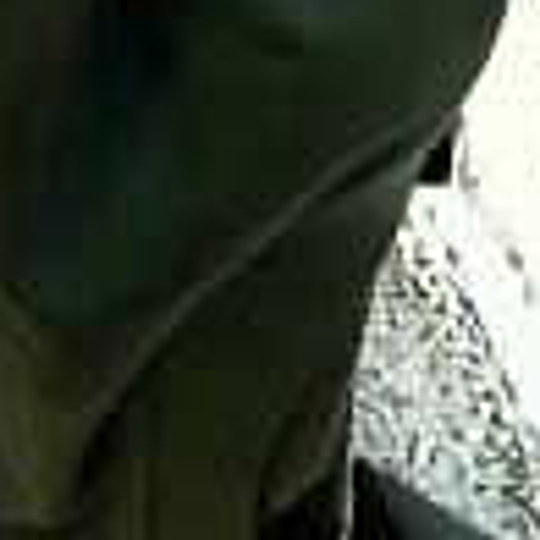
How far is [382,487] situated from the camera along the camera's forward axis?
0.505 ft

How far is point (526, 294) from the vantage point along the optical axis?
258mm

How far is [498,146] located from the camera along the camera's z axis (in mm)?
249

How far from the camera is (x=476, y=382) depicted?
0.888 feet

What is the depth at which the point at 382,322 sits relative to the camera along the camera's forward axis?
27.4 cm

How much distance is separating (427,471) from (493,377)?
3.0cm

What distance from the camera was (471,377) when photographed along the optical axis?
271 millimetres

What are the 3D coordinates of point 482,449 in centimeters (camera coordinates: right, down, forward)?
(4.5, 3.9, 27.6)

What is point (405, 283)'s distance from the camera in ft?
0.881

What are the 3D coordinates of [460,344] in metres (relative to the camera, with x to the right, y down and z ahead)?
(0.039, 0.016, 0.269)

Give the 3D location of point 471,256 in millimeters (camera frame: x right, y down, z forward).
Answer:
(40, -3, 260)

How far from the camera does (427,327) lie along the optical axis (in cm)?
27.0

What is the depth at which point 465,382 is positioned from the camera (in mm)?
272
